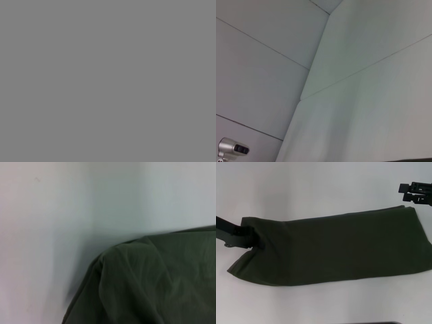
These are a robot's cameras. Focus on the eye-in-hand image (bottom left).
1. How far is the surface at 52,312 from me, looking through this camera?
The camera is 189 millimetres from the surface at 52,312.
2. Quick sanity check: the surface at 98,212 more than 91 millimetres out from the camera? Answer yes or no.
Yes.
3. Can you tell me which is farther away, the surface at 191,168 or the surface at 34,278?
The more distant is the surface at 191,168.
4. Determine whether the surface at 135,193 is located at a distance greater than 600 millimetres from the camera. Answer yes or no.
No.
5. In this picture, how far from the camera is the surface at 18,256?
The camera is 175 millimetres from the surface at 18,256.
